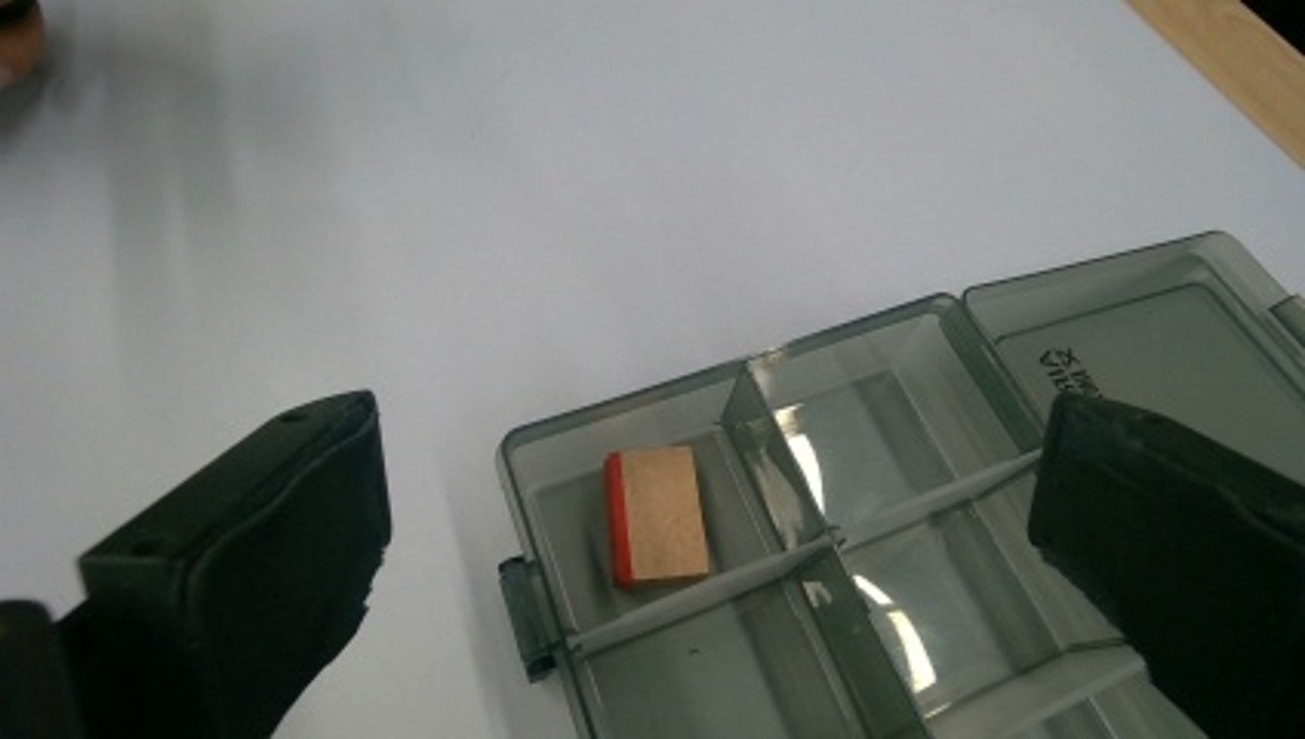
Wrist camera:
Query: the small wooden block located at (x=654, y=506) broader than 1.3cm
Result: Yes.
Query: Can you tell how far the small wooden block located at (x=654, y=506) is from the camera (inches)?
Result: 7.0
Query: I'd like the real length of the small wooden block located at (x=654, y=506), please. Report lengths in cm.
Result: 3.4
